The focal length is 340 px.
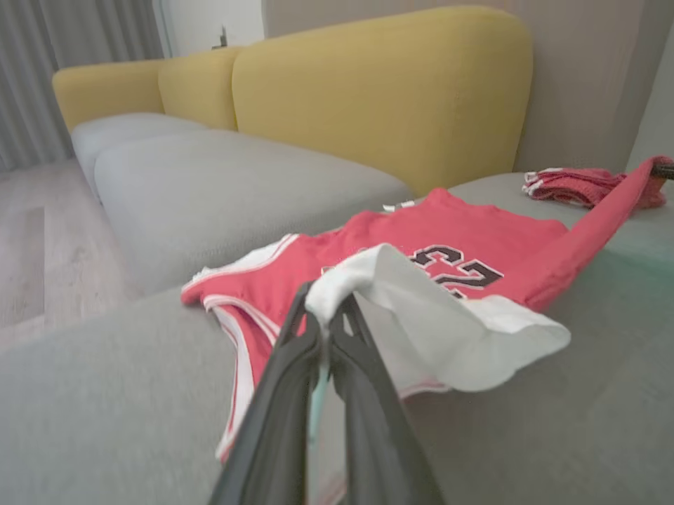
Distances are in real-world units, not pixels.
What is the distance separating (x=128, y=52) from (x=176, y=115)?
53.13 inches

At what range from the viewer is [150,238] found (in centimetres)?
58.9

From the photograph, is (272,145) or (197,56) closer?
(272,145)

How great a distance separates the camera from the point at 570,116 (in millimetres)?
807

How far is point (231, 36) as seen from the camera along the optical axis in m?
1.95

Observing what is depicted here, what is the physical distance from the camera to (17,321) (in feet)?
2.96

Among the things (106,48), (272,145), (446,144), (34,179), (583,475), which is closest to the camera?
(583,475)

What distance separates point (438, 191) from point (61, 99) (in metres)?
2.62

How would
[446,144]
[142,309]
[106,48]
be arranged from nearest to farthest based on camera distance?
1. [142,309]
2. [446,144]
3. [106,48]

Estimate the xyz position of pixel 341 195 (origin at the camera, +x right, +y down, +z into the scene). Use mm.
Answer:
(8, -113, 682)

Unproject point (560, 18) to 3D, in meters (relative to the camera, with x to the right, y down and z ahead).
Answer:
(0.492, -0.516, 0.764)

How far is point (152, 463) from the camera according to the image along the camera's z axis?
18.7cm

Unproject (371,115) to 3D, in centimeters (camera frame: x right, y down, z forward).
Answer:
(8.4, -34.3, 87.3)

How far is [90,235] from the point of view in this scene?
1.41 metres

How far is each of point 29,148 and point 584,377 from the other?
372.3cm

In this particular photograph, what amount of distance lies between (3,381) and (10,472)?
0.10m

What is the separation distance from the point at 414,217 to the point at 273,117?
966mm

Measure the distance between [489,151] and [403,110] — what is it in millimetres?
222

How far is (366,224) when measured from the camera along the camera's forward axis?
447mm

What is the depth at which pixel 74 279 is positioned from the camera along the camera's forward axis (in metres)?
1.09

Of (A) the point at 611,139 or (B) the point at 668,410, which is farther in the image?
(A) the point at 611,139

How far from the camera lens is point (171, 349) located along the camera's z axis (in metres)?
0.27

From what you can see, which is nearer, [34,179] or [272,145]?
[272,145]
